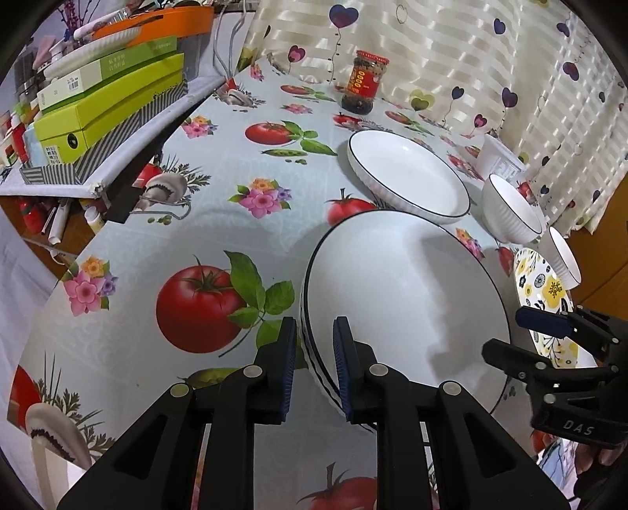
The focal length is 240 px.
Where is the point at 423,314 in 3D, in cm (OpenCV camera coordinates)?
(8.9, 4.1, 17.6)

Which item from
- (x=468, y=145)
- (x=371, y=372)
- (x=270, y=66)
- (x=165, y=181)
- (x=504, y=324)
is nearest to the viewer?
(x=371, y=372)

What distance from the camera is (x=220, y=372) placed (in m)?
0.14

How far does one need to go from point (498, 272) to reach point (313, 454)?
294 millimetres

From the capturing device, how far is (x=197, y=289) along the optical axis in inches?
6.38

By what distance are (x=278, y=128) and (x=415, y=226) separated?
24.2 centimetres

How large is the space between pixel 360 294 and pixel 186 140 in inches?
11.19

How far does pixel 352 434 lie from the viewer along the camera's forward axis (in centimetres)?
12.7

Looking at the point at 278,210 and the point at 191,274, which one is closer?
the point at 191,274

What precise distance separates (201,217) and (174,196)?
0.04 metres

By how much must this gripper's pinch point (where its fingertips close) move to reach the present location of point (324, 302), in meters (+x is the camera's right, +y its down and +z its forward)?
(0.008, -0.010, 0.018)

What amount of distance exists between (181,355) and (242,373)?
89 mm

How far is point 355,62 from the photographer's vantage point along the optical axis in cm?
33.3

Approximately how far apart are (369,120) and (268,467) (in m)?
0.52

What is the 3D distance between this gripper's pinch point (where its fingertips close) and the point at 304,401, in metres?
0.05

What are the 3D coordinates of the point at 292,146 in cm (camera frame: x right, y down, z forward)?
(-2.6, -15.1, 28.6)

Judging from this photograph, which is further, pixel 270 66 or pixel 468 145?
pixel 468 145

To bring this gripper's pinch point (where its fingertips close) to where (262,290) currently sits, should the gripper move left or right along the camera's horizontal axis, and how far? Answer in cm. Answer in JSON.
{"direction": "left", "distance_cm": 3.6}

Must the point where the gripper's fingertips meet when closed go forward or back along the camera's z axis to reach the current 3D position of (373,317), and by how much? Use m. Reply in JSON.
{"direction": "forward", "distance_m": 0.032}

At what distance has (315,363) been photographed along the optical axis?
0.11m

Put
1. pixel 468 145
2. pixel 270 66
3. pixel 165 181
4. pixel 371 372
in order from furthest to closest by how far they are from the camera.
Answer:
pixel 468 145 → pixel 270 66 → pixel 165 181 → pixel 371 372

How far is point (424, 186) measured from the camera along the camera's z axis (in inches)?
11.85

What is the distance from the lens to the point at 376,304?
168 millimetres

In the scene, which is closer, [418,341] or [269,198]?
[418,341]

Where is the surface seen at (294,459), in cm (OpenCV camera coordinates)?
(-1.1, 12.2, 11.3)

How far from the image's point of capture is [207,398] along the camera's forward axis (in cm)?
6.7

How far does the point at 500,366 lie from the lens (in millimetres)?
112
